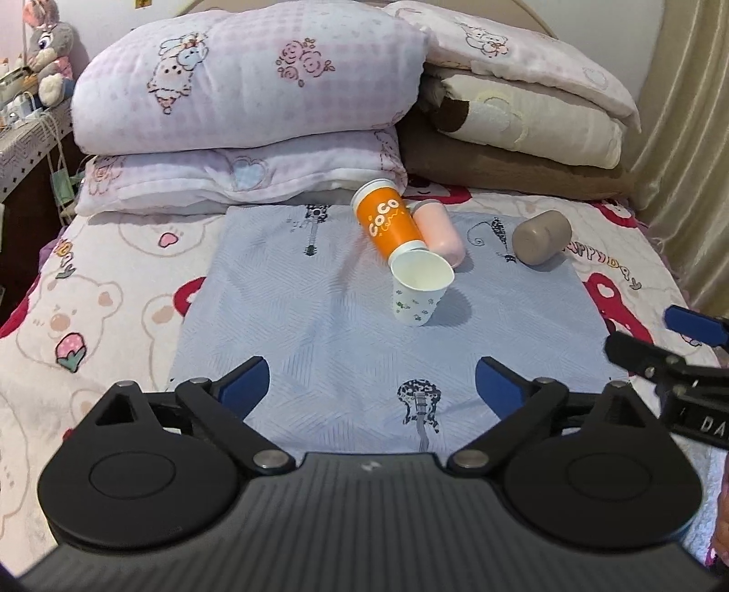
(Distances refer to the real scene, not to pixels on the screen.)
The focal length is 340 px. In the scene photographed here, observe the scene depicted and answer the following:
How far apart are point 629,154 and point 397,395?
4.339ft

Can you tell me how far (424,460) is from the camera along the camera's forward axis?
0.202ft

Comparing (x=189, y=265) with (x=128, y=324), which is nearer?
(x=128, y=324)

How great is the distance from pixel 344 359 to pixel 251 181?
338mm

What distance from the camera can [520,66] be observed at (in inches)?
20.33

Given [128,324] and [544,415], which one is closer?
[544,415]

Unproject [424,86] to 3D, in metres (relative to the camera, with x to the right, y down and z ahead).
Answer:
(0.116, -0.400, 0.600)

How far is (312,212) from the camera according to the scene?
0.562 meters

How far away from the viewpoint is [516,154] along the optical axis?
658 mm

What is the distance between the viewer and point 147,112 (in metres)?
0.392

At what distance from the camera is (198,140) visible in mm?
464

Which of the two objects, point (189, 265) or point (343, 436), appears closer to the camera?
point (343, 436)

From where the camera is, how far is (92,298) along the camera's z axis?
41.4cm

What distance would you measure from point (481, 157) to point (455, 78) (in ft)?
0.577

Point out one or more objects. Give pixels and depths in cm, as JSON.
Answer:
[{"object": "orange cup", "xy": [388, 221], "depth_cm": 47.3}, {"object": "blue cloth", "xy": [318, 318], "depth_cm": 42.7}, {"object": "brown cup", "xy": [542, 237], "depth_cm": 48.1}, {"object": "pink cup", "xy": [439, 232], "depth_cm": 48.6}]

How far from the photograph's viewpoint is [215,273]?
46.8 cm

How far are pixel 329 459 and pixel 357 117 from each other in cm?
51.8

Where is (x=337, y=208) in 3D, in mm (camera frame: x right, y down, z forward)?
(-51, -128, 569)
